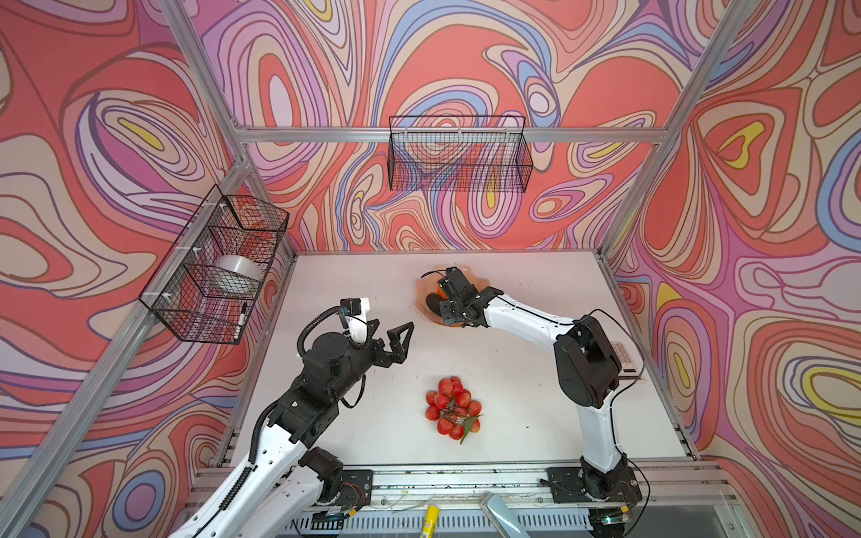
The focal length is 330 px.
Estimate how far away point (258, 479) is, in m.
0.45
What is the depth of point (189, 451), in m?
0.74
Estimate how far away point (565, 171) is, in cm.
104.5
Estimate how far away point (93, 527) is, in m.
0.53
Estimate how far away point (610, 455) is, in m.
0.62
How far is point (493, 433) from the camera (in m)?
0.83
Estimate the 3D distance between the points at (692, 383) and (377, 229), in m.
1.05
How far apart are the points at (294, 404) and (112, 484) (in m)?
0.37
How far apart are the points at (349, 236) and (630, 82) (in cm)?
97.2
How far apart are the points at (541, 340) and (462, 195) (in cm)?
67.2
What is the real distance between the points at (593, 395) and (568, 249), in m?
0.87
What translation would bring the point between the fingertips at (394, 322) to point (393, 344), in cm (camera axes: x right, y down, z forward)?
1.1, 3.1, -9.7
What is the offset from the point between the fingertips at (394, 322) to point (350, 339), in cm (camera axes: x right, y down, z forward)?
-6.7, 1.9, -10.9
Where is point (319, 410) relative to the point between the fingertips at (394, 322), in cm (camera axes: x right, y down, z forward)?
-9.2, 11.5, -20.4
